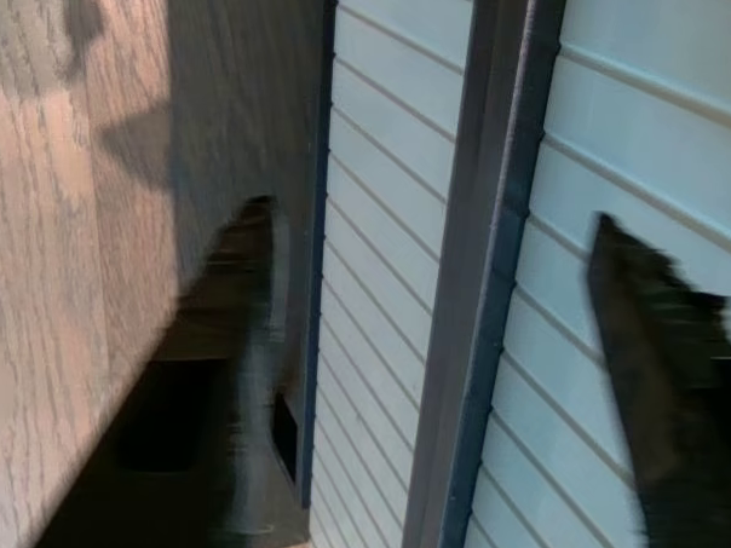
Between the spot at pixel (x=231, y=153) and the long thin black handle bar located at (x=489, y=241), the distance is 11.0 in.
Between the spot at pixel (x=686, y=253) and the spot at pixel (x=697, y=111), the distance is 1.1 in.
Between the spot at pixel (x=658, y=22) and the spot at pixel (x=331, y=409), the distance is 10.4 in.
